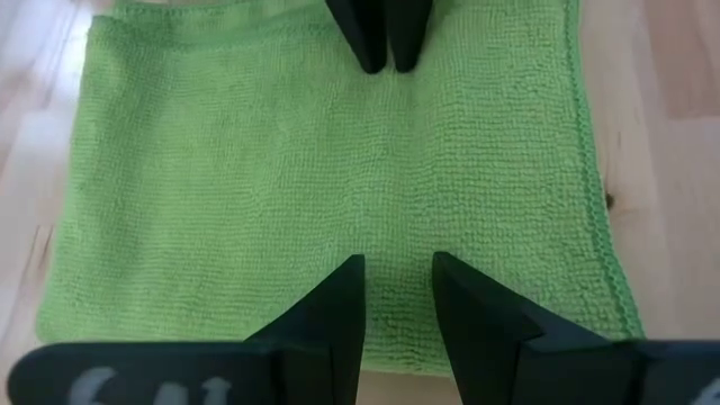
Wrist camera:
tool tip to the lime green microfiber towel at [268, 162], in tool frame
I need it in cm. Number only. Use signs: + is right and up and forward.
[-4.8, 2.2, 4.6]
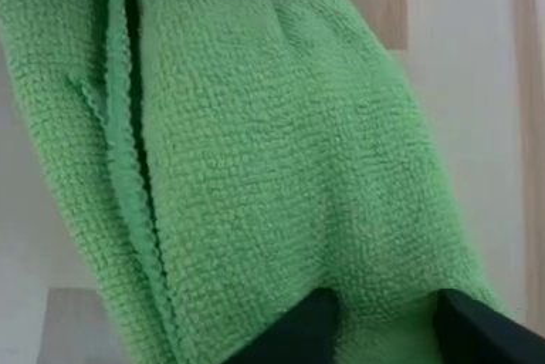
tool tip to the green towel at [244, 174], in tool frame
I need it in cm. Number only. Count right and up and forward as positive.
[-3.1, 3.3, 0.3]
